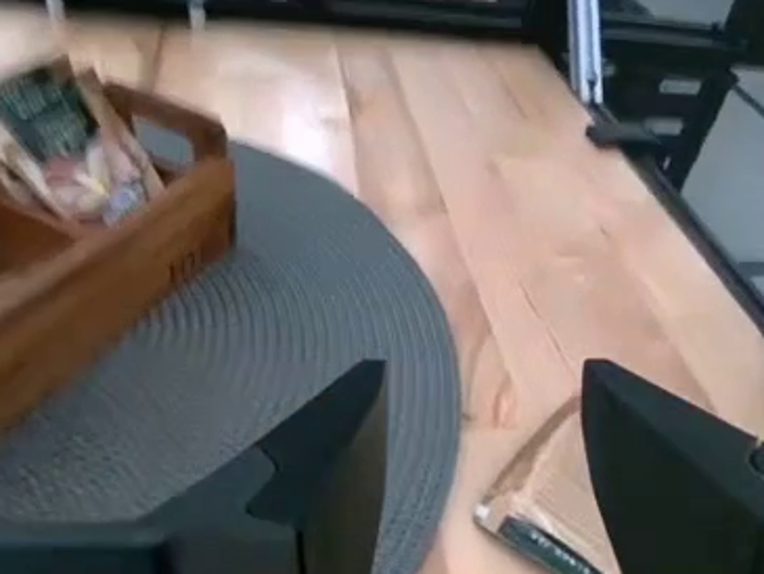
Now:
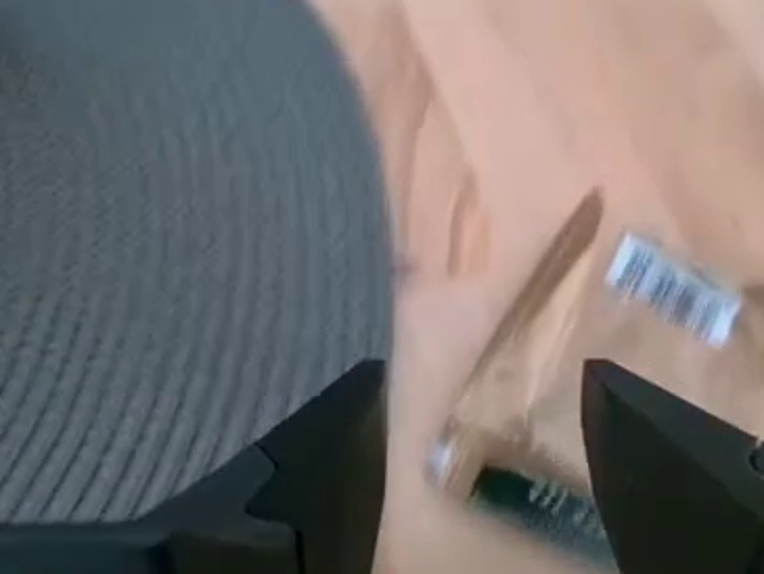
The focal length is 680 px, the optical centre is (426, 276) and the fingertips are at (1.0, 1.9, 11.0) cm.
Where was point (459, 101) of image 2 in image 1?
[503, 339]
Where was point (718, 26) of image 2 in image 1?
[660, 327]
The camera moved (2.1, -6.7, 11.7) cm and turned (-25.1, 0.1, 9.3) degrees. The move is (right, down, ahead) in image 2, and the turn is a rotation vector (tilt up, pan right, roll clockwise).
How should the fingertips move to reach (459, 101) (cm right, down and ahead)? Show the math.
Same point in image 1: (503, 339)
Lens distortion: small
Corrected for the turn = (503, 339) rotated by (25.1, -0.1, -9.3) degrees = (491, 18)
Parallax in y = 18 − 101 = -83 px
Pixels from centre = 18 − 276 = -258 px
Depth = (focal length × move down − pixels from centre × move ahead) / parallax = (680 × (-6.7) − (-258) × 11.7) / (-83) = (-4556 − (-3018.6)) / (-83) = -1537.4 / (-83) = 18.5 cm
Right of the camera = (x − centre x) × depth / focal length = (459 − 426) × 18.5 / 680 = 0.9 cm
Down from the camera = (y − centre y) × depth / focal length = (101 − 276) × 18.5 / 680 = -4.8 cm
Offset = (right, down, depth) − fingertips = (0.9, -4.8, 18.5) − (1.0, 1.9, 11.0) = (-0.1, -6.7, 7.5) cm
Would the fingertips close on that exact spot? no
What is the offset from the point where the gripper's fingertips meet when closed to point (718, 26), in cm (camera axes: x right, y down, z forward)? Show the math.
Same point in image 1: (660, 327)
Lens distortion: small
Corrected for the turn = (660, 327) rotated by (25.1, -0.1, -9.3) degrees = (657, -24)
Parallax in x = 657 − 718 = -61 px
Pixels from centre = 657 − 426 = 231 px
Depth = (focal length × move right − pixels from centre × move ahead) / parallax = (680 × 2.1 − 231 × 11.7) / (-61) = (1428 − 2702.7) / (-61) = -1274.7 / (-61) = 20.9 cm
Right of the camera = (x − centre x) × depth / focal length = (718 − 426) × 20.9 / 680 = 9.0 cm
Down from the camera = (y − centre y) × depth / focal length = (26 − 276) × 20.9 / 680 = -7.7 cm
Offset = (right, down, depth) − fingertips = (9.0, -7.7, 20.9) − (1.0, 1.9, 11.0) = (8.0, -9.6, 9.9) cm
Would the fingertips close on that exact spot? no
